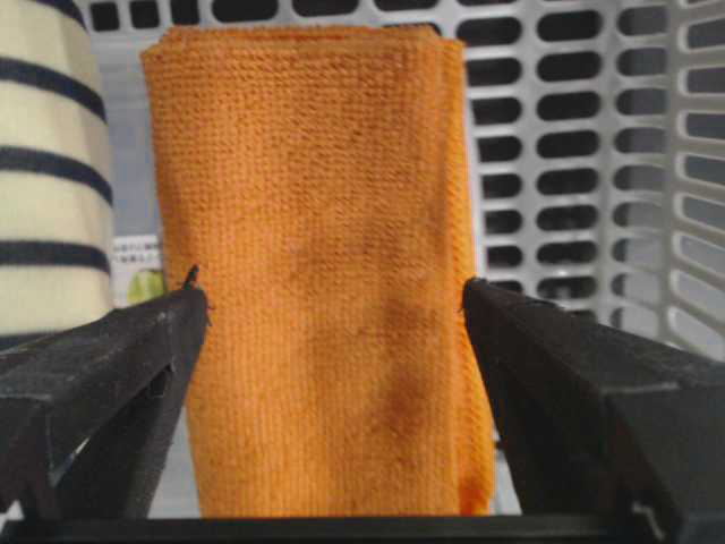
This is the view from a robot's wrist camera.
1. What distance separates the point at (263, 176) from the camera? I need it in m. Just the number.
0.156
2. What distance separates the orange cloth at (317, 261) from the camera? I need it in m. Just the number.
0.162
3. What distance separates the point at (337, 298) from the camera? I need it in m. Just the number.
0.164
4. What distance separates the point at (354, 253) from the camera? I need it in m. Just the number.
0.161
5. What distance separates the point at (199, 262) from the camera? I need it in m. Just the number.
0.158
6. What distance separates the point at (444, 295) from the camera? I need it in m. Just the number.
0.165
